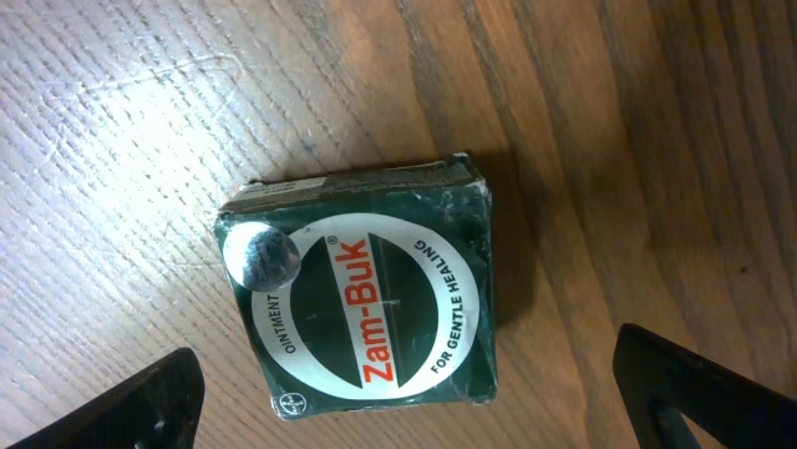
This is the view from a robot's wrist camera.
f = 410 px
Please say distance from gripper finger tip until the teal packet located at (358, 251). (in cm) It's 3.0 cm.
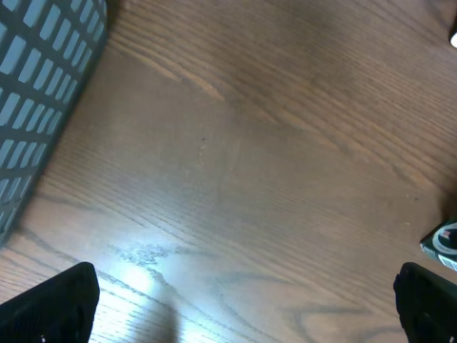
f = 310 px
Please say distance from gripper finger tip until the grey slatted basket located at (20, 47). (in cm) It's 22.9 cm.
